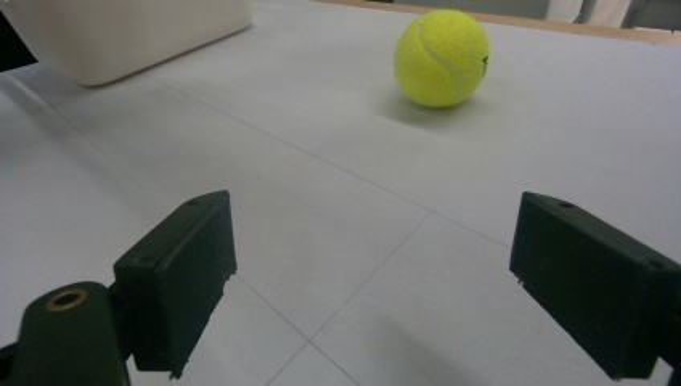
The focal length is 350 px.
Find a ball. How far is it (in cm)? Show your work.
Position in the image: (440, 60)
Opposite edges: (394, 58), (489, 58)
Span in pixels = 489 - 394 = 95 px
Real span ~ 6.4 cm
Depth = focal length * real span / span in pixels = 350 * 6.4 / 95 = 23.6 cm
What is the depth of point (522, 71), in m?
0.302
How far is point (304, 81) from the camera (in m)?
0.331
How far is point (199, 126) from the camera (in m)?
0.285
